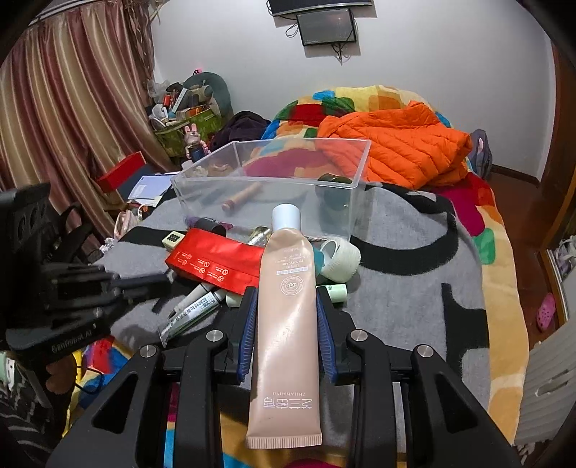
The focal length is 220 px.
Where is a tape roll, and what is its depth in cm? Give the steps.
Pixel: (341, 255)
Edges: (329, 279), (347, 240)
Span in pixels = sqrt((347 - 329)^2 + (279 - 240)^2) = 43 px
True span: about 3.7 cm
Distance = focal length * true span / span in pixels = 220 * 3.7 / 43 = 18.9 cm
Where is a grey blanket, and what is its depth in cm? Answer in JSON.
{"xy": [414, 289], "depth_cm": 18.1}
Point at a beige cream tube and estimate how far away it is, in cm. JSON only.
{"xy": [284, 405], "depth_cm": 7.4}
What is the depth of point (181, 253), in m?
0.226
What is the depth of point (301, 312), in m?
0.102
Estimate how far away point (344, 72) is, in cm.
128.7
